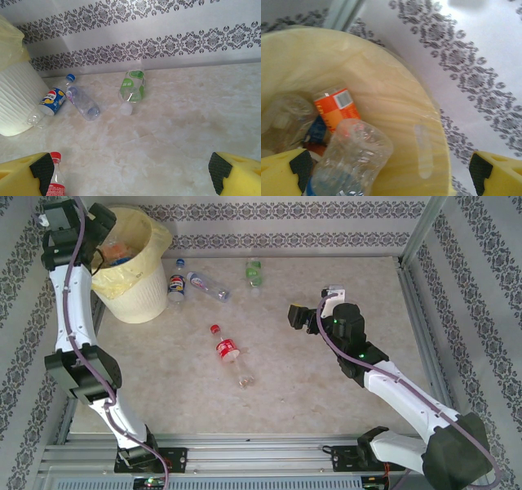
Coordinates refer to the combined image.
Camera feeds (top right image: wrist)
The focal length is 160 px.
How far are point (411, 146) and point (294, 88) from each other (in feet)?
0.673

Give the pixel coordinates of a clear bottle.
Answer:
[352,159]

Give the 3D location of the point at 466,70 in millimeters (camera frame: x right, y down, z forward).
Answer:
(147, -55, 302)

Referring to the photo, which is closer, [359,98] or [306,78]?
[306,78]

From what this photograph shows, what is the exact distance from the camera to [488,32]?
9.98 inches

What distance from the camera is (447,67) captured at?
316 millimetres

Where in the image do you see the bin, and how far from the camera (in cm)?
(395, 102), 28.0 cm

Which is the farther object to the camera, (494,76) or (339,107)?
(494,76)

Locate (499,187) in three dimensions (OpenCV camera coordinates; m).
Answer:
(0.049, 0.039, 0.070)

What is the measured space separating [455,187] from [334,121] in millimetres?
501

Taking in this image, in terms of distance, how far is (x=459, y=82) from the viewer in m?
0.323

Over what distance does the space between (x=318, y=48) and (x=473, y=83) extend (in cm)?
27.9

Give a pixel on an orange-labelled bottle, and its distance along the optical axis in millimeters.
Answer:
[336,108], 256 millimeters

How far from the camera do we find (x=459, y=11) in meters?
0.253

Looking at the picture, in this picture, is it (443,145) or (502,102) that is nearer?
(443,145)

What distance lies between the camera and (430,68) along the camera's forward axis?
1.092 ft

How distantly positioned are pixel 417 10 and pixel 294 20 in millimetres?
205

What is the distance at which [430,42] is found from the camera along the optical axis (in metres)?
0.301

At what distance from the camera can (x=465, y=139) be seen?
40.2 cm

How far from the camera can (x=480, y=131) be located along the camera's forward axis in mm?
369
